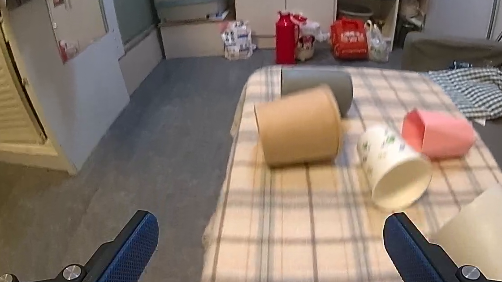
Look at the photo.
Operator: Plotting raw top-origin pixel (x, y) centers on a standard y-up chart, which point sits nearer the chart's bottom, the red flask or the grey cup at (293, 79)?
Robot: The red flask
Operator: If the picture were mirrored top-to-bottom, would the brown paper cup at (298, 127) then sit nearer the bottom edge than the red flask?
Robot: No
